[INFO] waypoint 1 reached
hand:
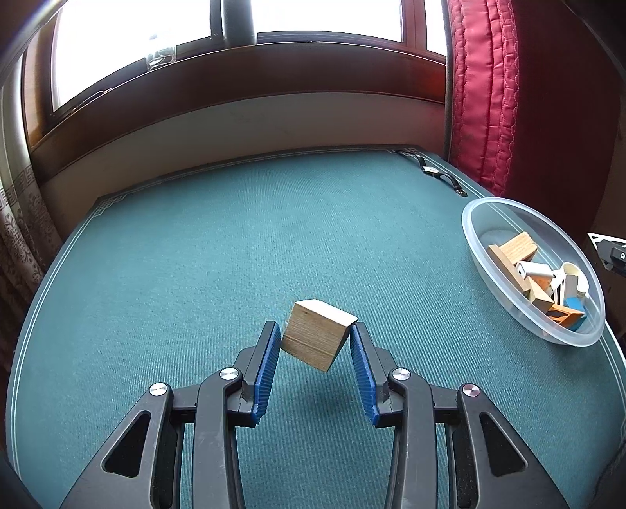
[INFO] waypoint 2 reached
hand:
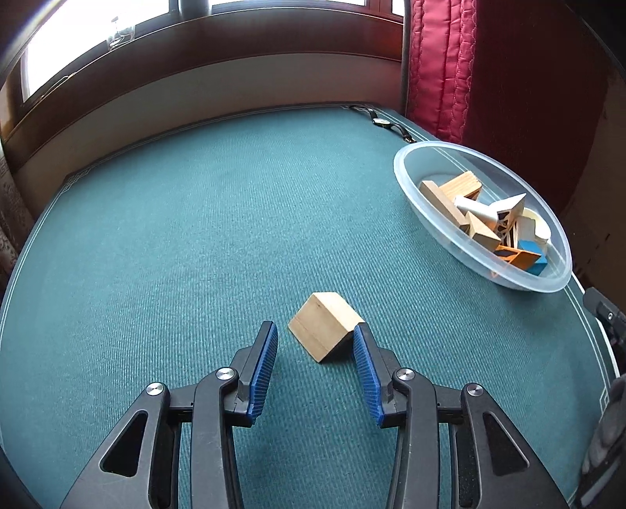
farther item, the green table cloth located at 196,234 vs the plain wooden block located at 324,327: the green table cloth
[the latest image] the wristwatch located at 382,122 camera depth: 14 in
